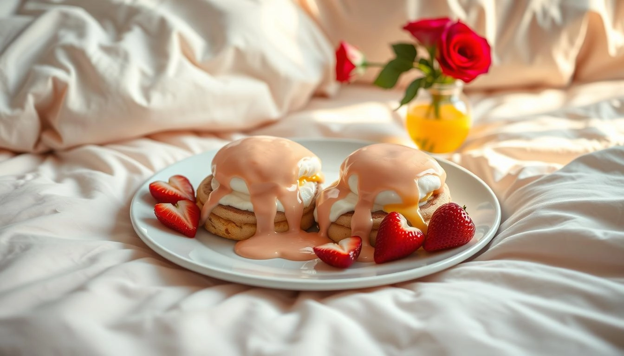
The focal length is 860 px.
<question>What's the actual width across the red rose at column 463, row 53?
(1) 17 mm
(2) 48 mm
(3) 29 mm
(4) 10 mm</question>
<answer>(2) 48 mm</answer>
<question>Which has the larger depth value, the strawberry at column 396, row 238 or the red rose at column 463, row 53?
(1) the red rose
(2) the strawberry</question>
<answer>(1) the red rose</answer>
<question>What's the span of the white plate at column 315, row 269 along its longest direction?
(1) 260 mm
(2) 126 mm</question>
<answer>(1) 260 mm</answer>
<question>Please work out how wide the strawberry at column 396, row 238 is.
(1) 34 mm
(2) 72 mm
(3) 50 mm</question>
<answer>(1) 34 mm</answer>
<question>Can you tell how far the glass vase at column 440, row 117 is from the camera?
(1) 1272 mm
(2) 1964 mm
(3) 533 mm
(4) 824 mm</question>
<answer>(4) 824 mm</answer>
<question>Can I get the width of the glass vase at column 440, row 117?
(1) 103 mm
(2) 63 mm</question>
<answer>(2) 63 mm</answer>
